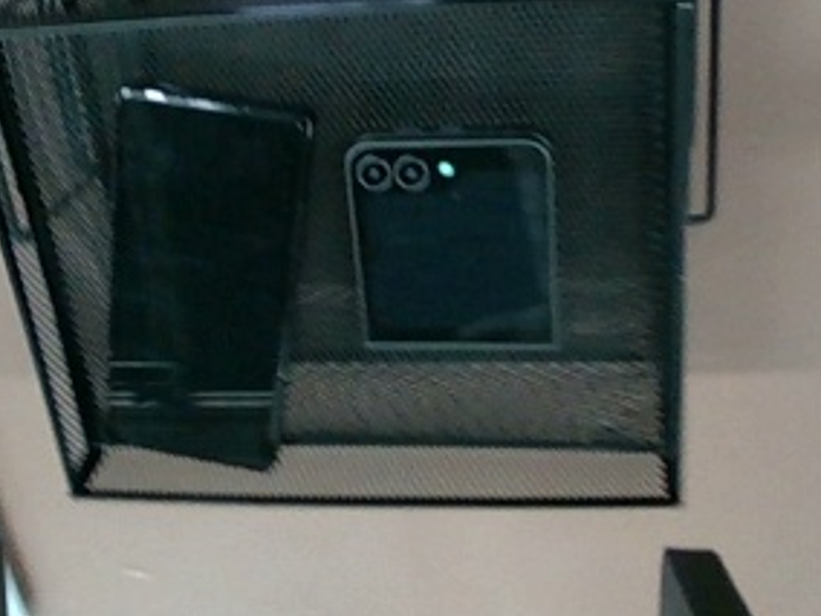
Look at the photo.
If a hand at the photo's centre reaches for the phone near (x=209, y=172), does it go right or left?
left
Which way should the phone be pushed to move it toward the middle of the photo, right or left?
right
